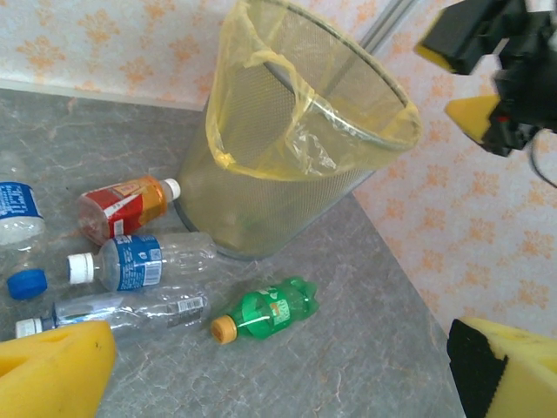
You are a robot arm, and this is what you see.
Q1. What left-right shift would put the TCP in line with the green bottle at <271, 312>? A rough figure will do.
A1. Left by 1 centimeter.

Q2. Measure the gap from the fingertips to the blue-labelled bottle at <144, 259>. A rough figure will do.
A2. 31 centimeters.

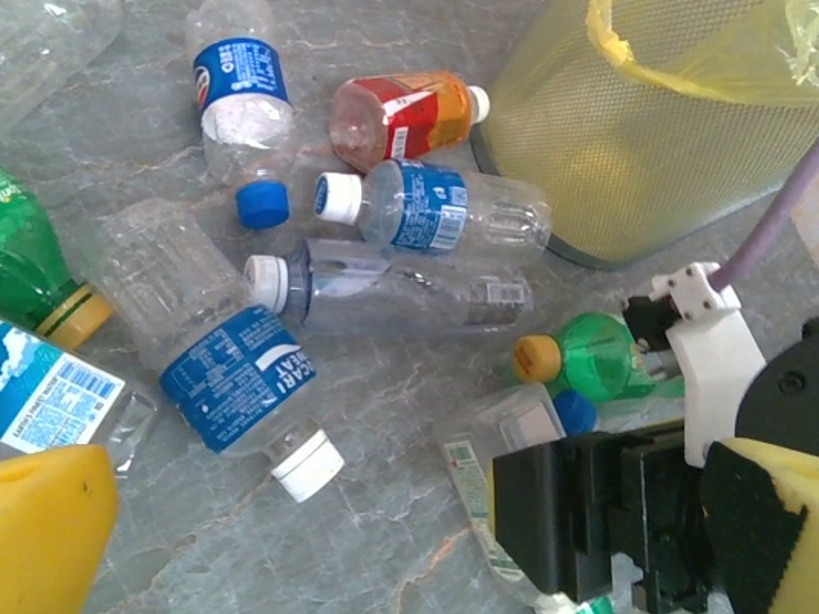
Q3. What left-right shift would put the TCP in line with the blue-labelled bottle at <230, 371>? A rough figure will do.
A3. Left by 8 centimeters.

Q4. Measure the gap from the fingertips to the bin at <711, 80>. A rough figure will do.
A4. 31 centimeters.

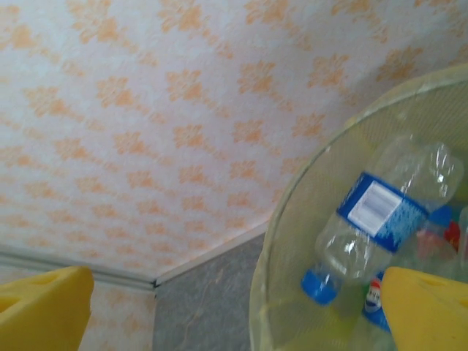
Q5. What left-right shift would put the TCP in line with the bin at <292, 219>? A rough figure will do.
A5. Right by 5 centimeters.

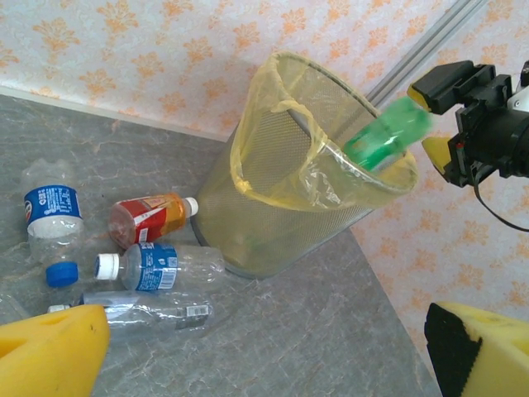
Q6. What left-right shift would put the TCP in line with the red-orange bottle at <149, 217>? A rough figure will do.
A6. Left by 15 centimeters.

